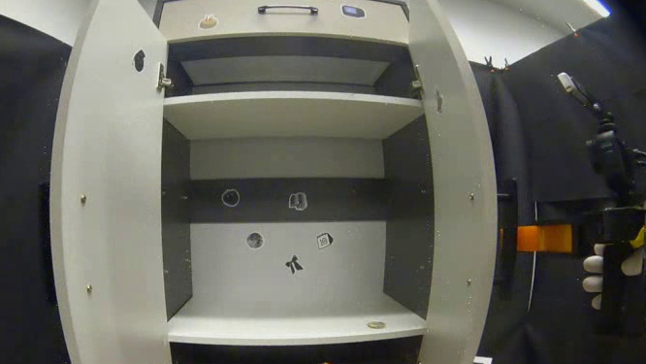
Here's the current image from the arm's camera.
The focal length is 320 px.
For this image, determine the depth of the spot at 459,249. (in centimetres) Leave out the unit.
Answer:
43.2
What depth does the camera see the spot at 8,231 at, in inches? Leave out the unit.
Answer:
20.6
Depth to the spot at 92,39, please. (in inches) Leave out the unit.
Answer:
8.9
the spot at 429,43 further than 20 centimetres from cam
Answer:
Yep.
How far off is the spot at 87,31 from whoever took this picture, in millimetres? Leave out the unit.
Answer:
214
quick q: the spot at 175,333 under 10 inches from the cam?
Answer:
Nope.
